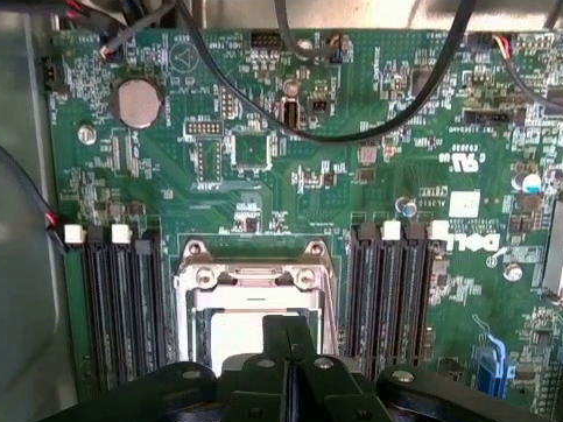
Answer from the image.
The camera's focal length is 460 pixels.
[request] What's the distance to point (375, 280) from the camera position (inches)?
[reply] That's 8.6 inches.
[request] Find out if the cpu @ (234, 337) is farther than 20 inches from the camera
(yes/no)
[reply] no
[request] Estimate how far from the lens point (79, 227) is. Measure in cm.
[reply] Point (79, 227) sits about 18.9 centimetres away.
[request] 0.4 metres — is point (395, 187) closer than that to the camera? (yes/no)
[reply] yes
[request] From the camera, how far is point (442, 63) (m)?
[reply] Looks like 0.183 metres.
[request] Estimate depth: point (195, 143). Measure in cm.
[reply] It's 20.0 centimetres away.
